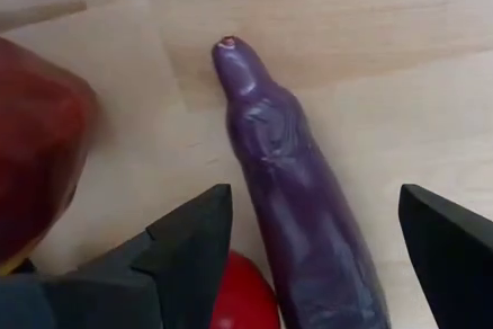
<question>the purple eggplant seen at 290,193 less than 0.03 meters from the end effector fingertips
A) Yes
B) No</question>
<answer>A</answer>
